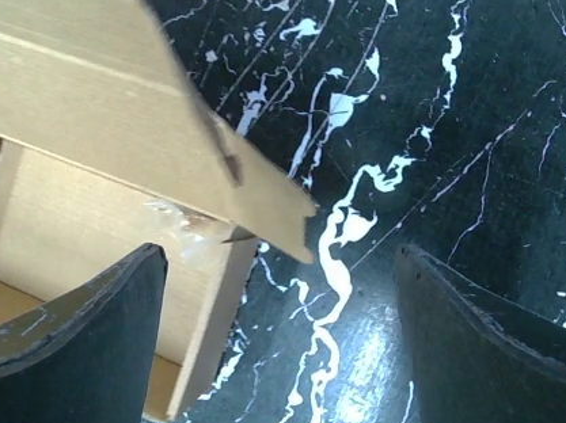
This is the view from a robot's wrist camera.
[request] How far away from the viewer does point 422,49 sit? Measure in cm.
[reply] 26.6
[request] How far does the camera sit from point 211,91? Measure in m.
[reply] 0.296
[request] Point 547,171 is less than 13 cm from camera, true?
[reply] No
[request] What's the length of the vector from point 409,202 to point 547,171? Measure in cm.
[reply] 6.7
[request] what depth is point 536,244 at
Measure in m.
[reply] 0.255
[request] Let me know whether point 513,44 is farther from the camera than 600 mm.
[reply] No
